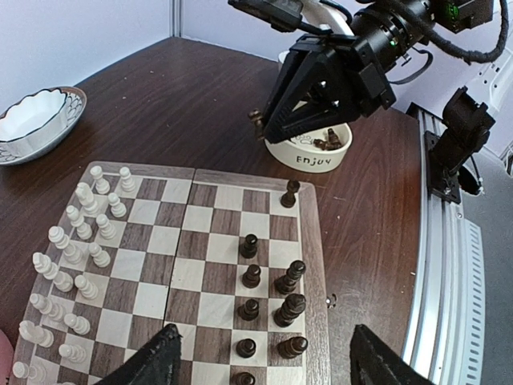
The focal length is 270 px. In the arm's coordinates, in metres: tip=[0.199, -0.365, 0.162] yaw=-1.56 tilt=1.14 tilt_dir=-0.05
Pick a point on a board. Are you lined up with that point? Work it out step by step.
Board: at (175, 270)
Going straight down, the gripper lands at: (245, 368)
Error right in the image ~ -0.067 m
Error up in the image ~ 0.080 m
Image right, in the arm's axes = (cos(yaw), sin(yaw)) = (cos(-1.56), sin(-1.56)) = (0.011, -1.000)
Image up, in the arm's axes = (-sin(yaw), cos(yaw)) = (1.000, 0.011)
Move = error right * image right + error up * image up = -0.067 * (0.011, -1.000) + 0.080 * (1.000, 0.011) = (0.079, 0.068) m
Goal = tip + move = (0.199, -0.365) + (0.079, 0.068) = (0.278, -0.297) m
Length of the move = sqrt(0.079**2 + 0.068**2) = 0.104 m
Lined up (within 0.02 m)? 0.104 >= 0.02, so no
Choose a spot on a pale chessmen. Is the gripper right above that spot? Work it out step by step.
Pale chessmen: at (102, 186)
Going straight down, the gripper lands at: (245, 368)
Error right in the image ~ -0.170 m
Error up in the image ~ 0.160 m
Image right, in the arm's axes = (cos(yaw), sin(yaw)) = (cos(-1.56), sin(-1.56)) = (0.011, -1.000)
Image up, in the arm's axes = (-sin(yaw), cos(yaw)) = (1.000, 0.011)
Move = error right * image right + error up * image up = -0.170 * (0.011, -1.000) + 0.160 * (1.000, 0.011) = (0.158, 0.172) m
Goal = tip + move = (0.199, -0.365) + (0.158, 0.172) = (0.357, -0.193) m
Length of the move = sqrt(0.158**2 + 0.172**2) = 0.234 m
Lined up (within 0.02 m)? 0.234 >= 0.02, so no
